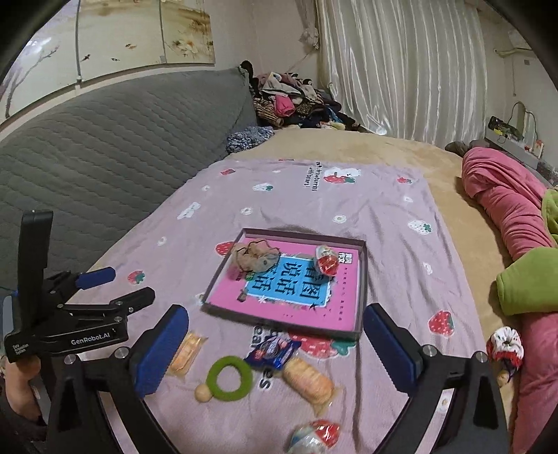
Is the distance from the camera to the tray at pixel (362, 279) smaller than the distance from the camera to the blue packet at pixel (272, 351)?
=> no
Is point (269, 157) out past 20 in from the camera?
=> yes
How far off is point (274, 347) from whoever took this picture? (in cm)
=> Point (274, 347) sits 31.0 cm from the camera.
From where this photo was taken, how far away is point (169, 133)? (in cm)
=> In this image, the depth of point (169, 133) is roughly 81.0 cm.
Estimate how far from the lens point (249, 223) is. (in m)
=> In this image, the depth of point (249, 223) is roughly 0.590 m.
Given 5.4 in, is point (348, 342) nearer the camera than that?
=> no
